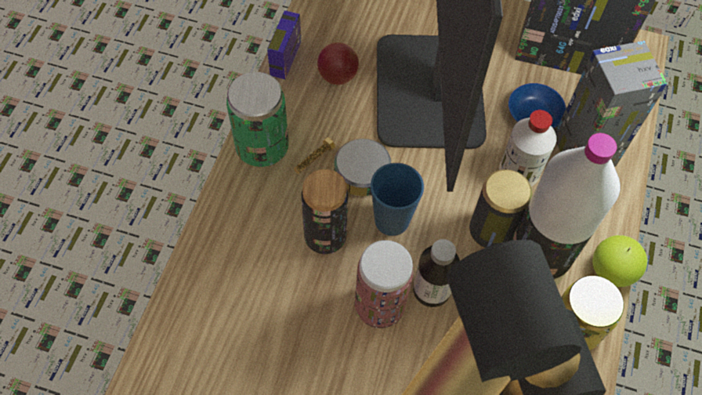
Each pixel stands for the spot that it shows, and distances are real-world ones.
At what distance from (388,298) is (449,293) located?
0.129 metres

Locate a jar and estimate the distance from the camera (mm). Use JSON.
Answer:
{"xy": [324, 211], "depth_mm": 989}

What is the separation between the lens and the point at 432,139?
1.191 meters

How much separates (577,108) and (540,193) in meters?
0.246

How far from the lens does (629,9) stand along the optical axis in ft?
3.690

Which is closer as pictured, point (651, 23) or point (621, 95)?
point (621, 95)

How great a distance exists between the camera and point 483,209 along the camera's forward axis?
1.042m

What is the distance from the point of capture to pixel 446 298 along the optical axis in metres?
1.055

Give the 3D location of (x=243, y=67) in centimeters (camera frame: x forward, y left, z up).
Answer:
(241.9, 33.7, 40.8)

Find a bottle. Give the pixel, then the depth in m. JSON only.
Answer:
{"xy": [571, 202], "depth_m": 0.878}

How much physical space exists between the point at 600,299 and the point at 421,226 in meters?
0.275

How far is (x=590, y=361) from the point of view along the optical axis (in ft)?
2.775

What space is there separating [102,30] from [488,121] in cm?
166.5

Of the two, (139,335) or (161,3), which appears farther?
(161,3)

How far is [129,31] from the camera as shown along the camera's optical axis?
8.125 feet

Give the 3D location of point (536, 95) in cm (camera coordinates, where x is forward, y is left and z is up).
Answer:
(123.9, -29.6, 16.4)

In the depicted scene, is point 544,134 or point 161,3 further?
point 161,3

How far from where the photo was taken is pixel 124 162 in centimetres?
224.3

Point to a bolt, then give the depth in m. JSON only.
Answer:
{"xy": [315, 154], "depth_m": 1.169}

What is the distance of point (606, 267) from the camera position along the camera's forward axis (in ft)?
3.450
